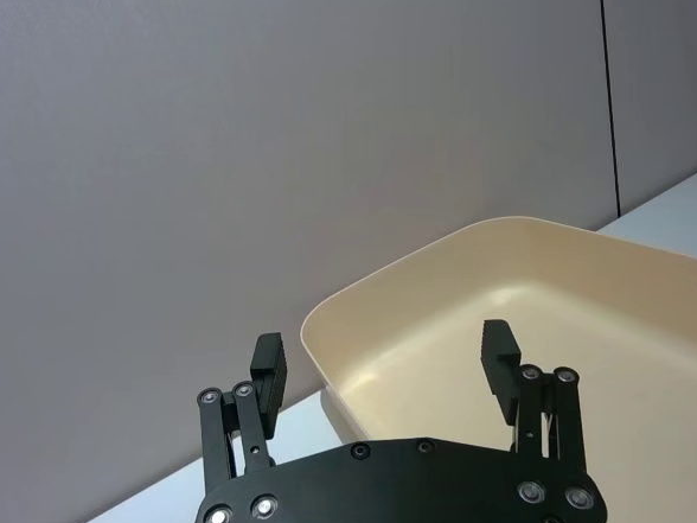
1. what is distance of pixel (453, 224) to the camera
0.446 meters from the camera.
2. what is distance of pixel (58, 364) to the camera
0.326 meters from the camera.
3. what is distance of pixel (24, 368) to the camera
0.318 meters from the camera.
4. what is distance of pixel (478, 16) to the camera
0.400 meters from the camera.
5. what is distance of pixel (366, 75) to the camera
0.370 meters from the camera.
